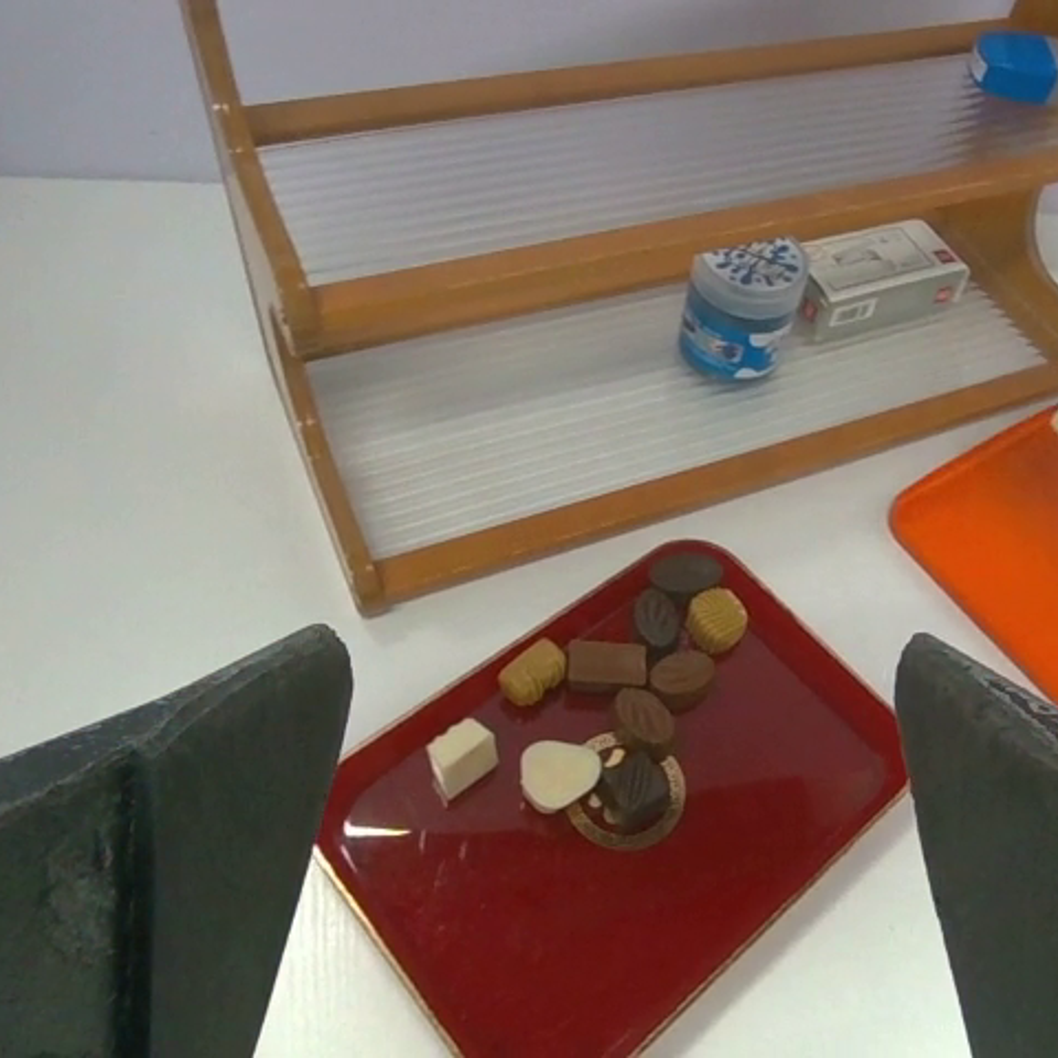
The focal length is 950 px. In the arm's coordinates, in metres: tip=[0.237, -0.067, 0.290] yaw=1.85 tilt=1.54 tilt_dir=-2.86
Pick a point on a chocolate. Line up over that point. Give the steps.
Chocolate: at (613, 675)
Spot straight below the gripper: (531, 1013)
Offset right in the image ≈ 0.025 m
Offset up in the image ≈ 0.141 m
Image right, in the arm's axes = (cos(yaw), sin(yaw)) = (cos(1.85), sin(1.85)) = (-0.276, 0.961)
Image up, in the arm's axes = (-sin(yaw), cos(yaw)) = (-0.961, -0.276)
Move = offset right × image right + offset up × image up = 0.025 × (-0.276, 0.961) + 0.141 × (-0.961, -0.276) = (-0.142, -0.015) m
New position = tip + move = (0.237, -0.067) + (-0.142, -0.015) = (0.095, -0.082) m
Length of the move = √((-0.142)² + (-0.015)²) = 0.143 m
Lined up to begin with (within 0.02 m)? 0.143 ≥ 0.02, so no
